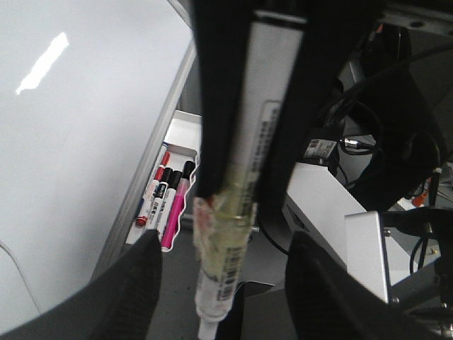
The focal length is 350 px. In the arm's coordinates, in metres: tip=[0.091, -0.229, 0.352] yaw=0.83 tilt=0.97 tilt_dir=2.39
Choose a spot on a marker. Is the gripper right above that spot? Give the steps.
Marker: at (237, 234)
Spot straight below the gripper: (225, 255)
Error right in the image ≈ 0.002 m
Error up in the image ≈ 0.003 m
Image right, in the arm's axes = (cos(yaw), sin(yaw)) = (cos(0.83), sin(0.83)) = (0.675, 0.738)
Image up, in the arm's axes = (-sin(yaw), cos(yaw)) = (-0.738, 0.675)
Move = error right × image right + error up × image up = 0.002 × (0.675, 0.738) + 0.003 × (-0.738, 0.675) = (-0.001, 0.004) m
New position = tip + move = (0.091, -0.229) + (-0.001, 0.004) = (0.090, -0.225) m
Length of the move = √((-0.001)² + 0.004²) = 0.004 m
Lined up (within 0.02 m)? 0.004 < 0.02, so yes
